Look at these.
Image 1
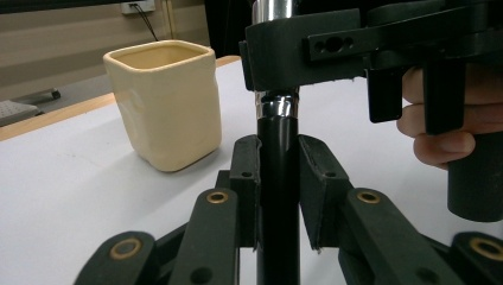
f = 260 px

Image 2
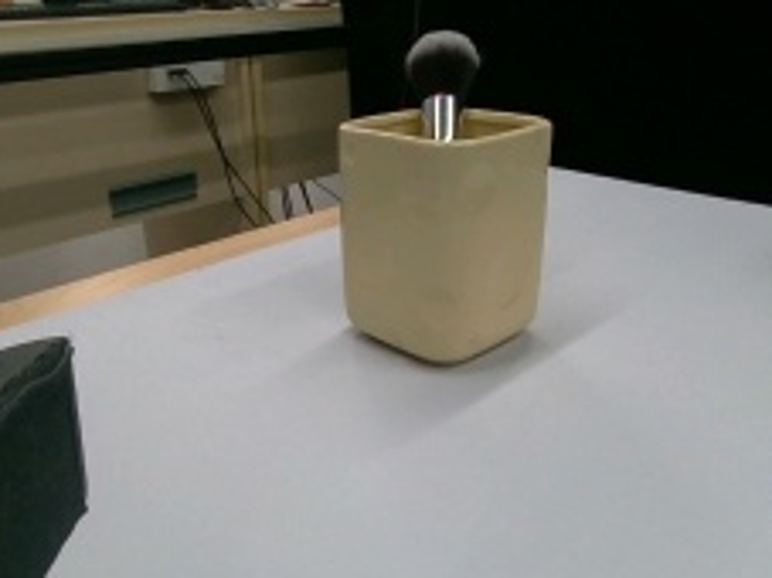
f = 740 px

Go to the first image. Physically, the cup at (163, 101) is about 134 millimeters in length.
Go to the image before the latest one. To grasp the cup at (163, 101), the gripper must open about 96 millimeters.
